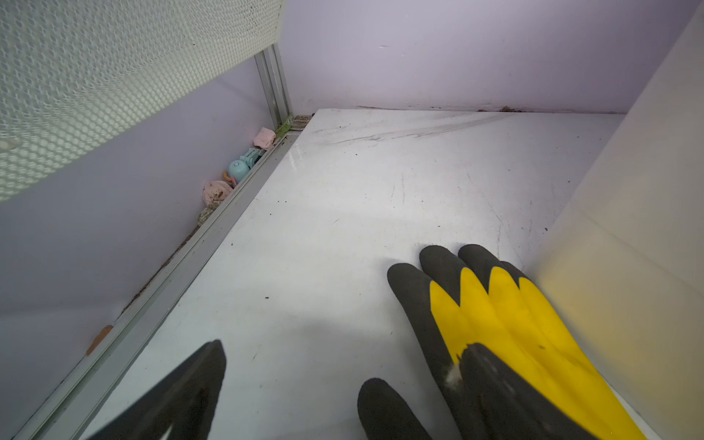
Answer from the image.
The estimated depth of the yellow-and-black work glove at (514, 316) from the camera is 15 cm.
The distance between the camera and the spot at (627, 204) comes out to 11 cm.
The camera sees the spot at (205, 370) at a depth of 8 cm.
The spot at (278, 401) has a depth from the camera of 16 cm.
